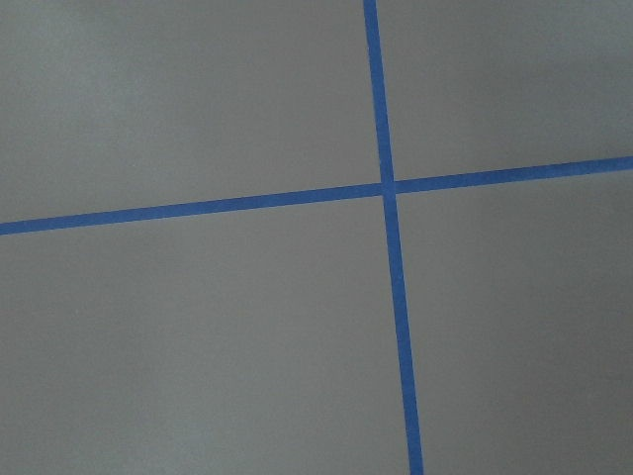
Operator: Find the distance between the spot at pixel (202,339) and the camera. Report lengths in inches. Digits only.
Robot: 14.3
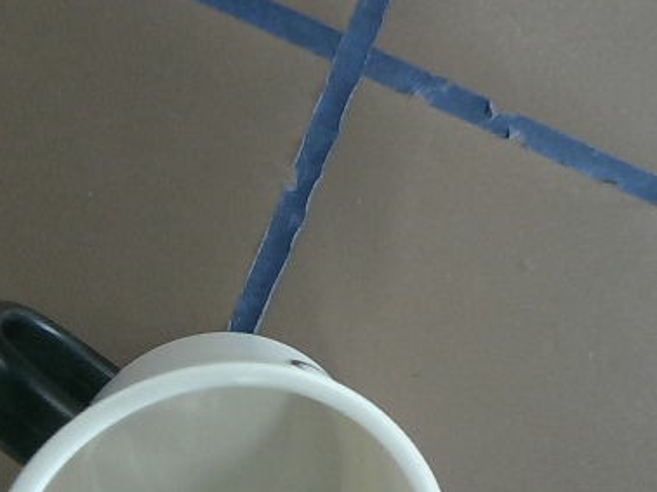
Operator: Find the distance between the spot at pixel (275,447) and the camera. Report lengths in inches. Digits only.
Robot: 9.7
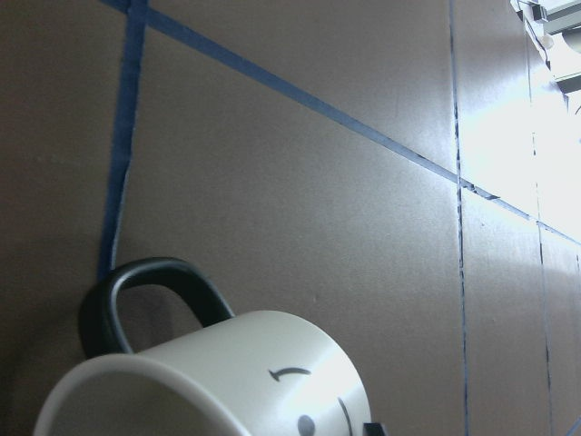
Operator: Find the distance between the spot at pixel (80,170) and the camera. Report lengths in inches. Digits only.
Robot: 6.9
